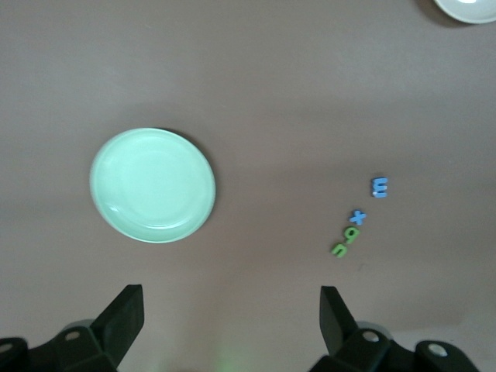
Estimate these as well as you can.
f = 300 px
[INFO] fingertip distance (the green plate located at (x=152, y=182)): 40 cm
